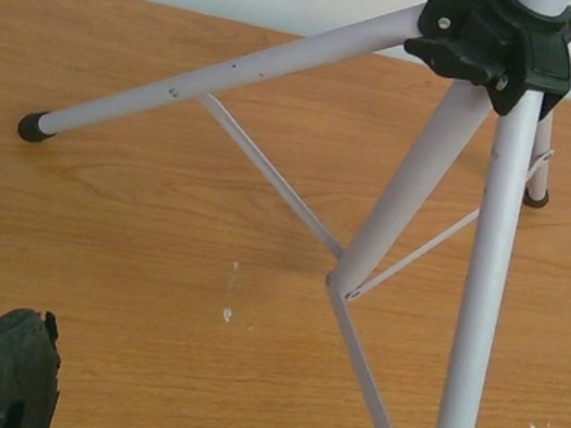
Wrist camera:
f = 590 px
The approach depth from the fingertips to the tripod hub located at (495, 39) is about 11.8 cm.
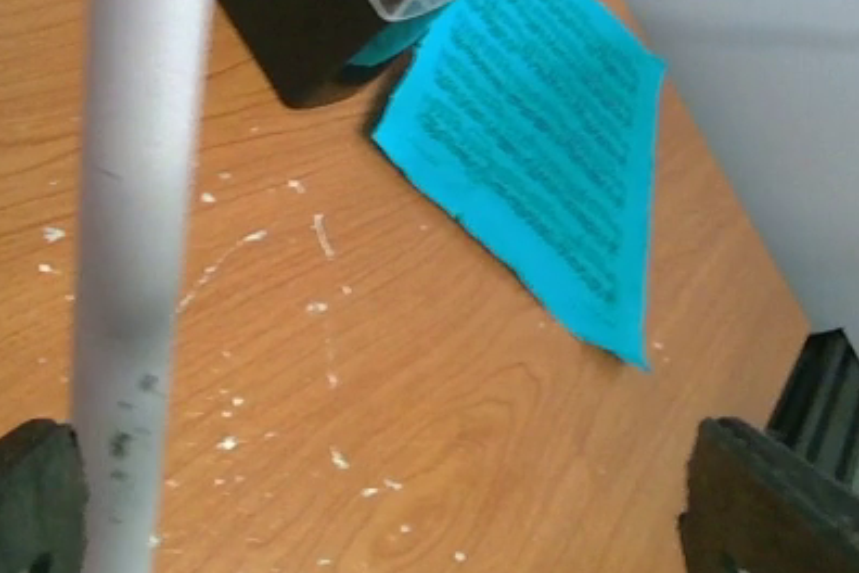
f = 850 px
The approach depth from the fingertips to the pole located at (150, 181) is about 1.4 cm.
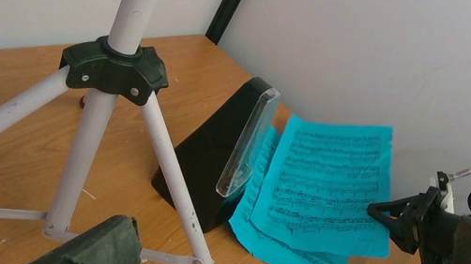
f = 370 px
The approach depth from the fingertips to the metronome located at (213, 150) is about 30.3 cm.
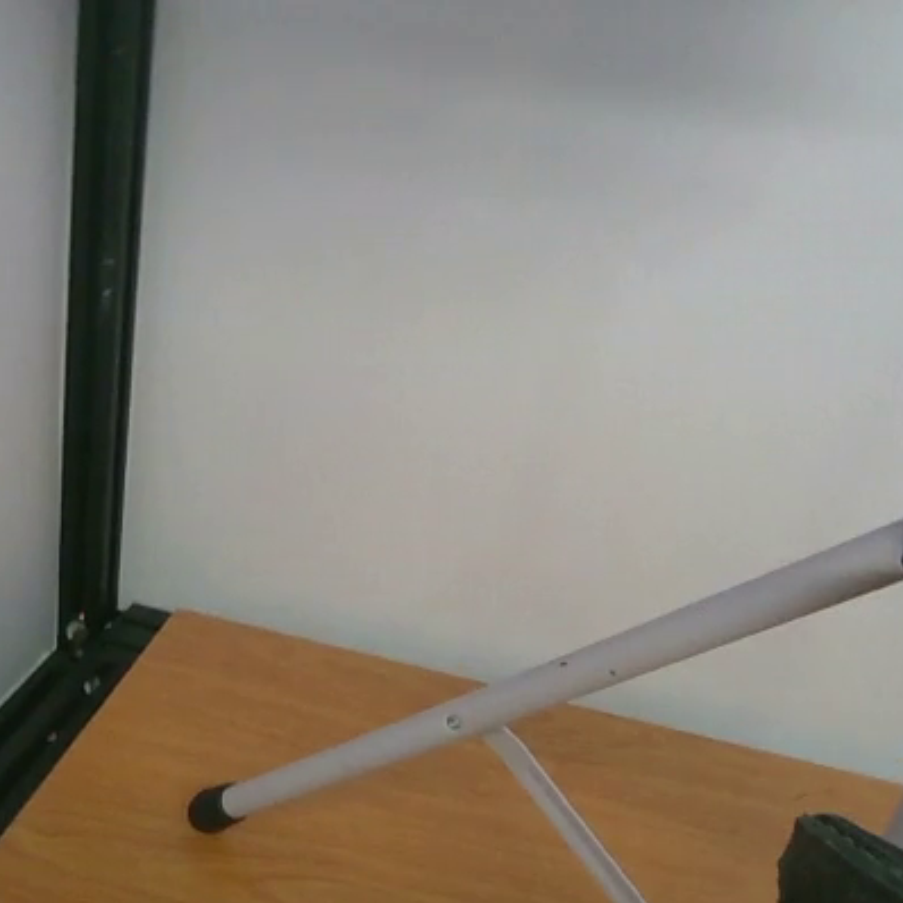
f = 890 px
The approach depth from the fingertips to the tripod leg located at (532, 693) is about 15.5 cm.
